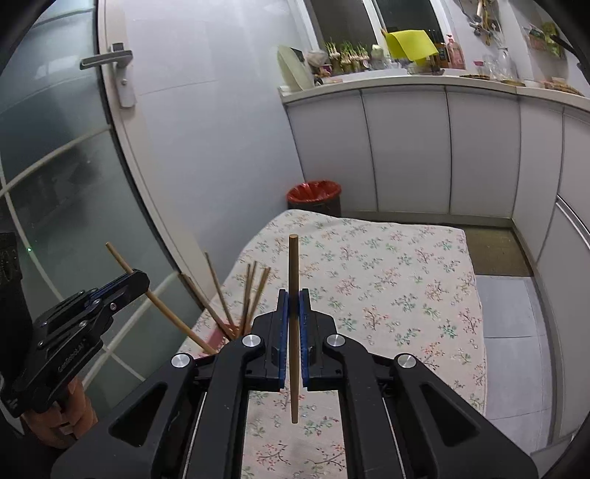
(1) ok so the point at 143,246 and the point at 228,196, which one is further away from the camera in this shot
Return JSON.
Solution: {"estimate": "point at 228,196"}
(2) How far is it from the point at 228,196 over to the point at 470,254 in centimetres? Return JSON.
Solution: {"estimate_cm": 106.0}
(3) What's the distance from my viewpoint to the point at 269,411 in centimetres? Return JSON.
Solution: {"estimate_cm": 28.9}
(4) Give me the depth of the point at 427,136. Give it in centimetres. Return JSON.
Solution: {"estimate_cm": 81.3}
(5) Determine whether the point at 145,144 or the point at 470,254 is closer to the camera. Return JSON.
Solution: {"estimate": "point at 145,144"}
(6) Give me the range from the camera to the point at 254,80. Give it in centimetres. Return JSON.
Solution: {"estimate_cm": 80.7}
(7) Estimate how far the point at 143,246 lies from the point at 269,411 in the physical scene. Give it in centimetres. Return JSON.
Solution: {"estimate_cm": 39.9}
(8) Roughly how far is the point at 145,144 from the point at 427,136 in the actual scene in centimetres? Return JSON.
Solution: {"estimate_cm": 104.0}
